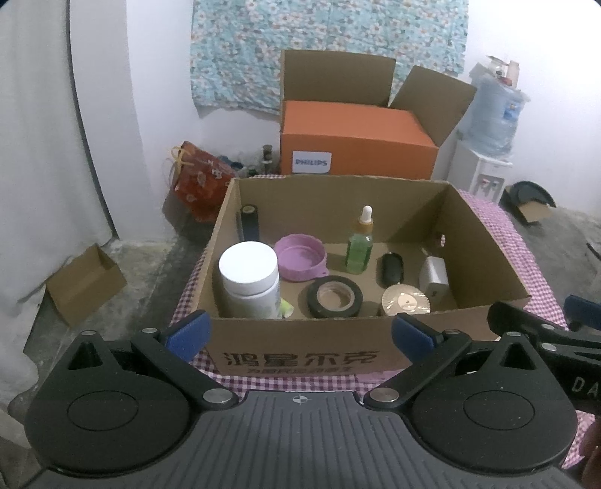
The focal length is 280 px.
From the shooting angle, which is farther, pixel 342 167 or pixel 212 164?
pixel 212 164

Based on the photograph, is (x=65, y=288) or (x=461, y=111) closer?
(x=461, y=111)

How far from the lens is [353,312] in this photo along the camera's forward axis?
317 millimetres

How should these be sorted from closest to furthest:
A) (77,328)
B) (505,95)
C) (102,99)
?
(102,99) → (77,328) → (505,95)

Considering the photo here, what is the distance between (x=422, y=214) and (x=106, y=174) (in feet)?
3.668

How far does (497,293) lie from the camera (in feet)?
0.845

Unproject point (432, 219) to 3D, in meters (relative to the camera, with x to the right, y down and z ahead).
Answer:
(0.200, -0.045, 0.400)

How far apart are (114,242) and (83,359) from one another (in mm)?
1333

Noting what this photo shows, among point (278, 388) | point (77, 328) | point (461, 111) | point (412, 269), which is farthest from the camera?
point (77, 328)

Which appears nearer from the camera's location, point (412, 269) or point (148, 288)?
point (412, 269)

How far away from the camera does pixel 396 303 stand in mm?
288

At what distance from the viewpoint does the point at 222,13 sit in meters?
0.953

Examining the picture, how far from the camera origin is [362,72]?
0.876 metres

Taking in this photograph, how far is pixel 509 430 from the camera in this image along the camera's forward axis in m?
0.039

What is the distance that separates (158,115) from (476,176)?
1515 millimetres

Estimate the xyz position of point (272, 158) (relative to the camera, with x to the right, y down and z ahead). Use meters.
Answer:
(-0.153, -0.471, 1.420)

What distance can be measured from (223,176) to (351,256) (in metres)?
0.848

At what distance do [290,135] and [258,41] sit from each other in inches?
32.56

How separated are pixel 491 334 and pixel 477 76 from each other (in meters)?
1.492

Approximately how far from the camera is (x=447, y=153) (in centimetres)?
142.4

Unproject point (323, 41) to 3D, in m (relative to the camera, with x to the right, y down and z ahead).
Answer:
(0.099, -0.972, 1.068)

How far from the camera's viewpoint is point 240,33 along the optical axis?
1.029m

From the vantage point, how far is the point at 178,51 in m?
0.946
